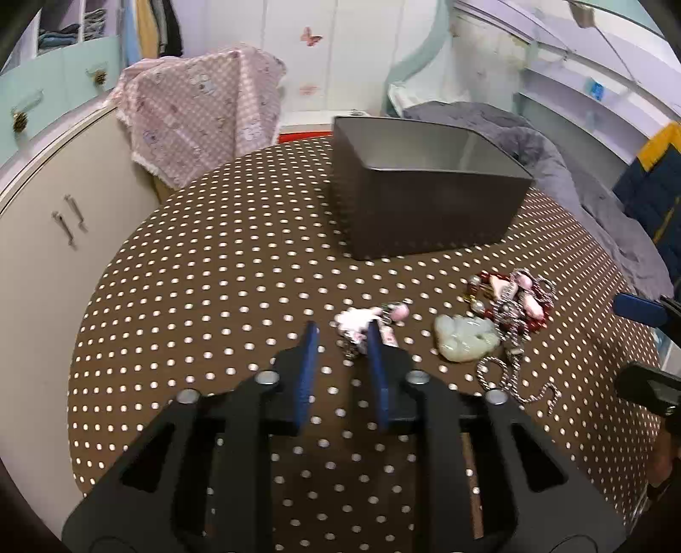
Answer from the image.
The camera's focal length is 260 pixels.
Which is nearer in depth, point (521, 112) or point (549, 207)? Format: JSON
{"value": "point (549, 207)"}
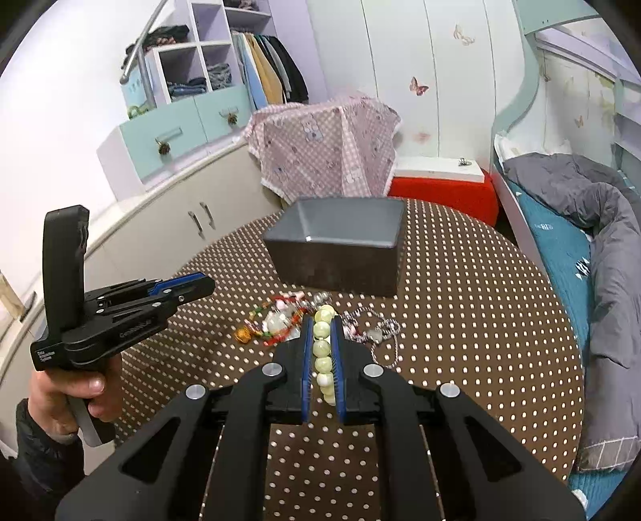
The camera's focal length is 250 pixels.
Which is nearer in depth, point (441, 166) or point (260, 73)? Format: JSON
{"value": "point (260, 73)"}
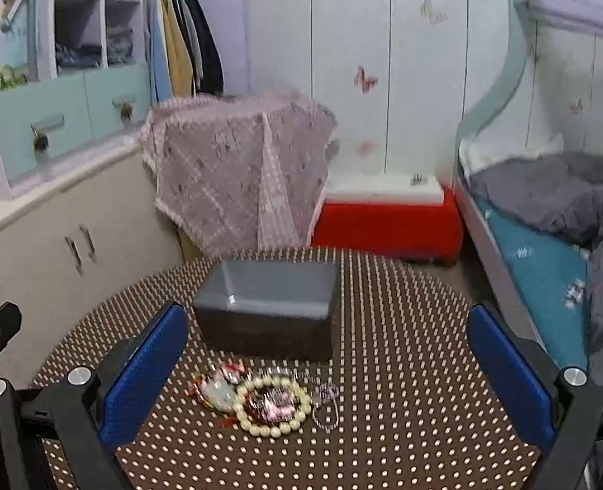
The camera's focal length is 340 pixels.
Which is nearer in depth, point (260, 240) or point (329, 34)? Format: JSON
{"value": "point (260, 240)"}
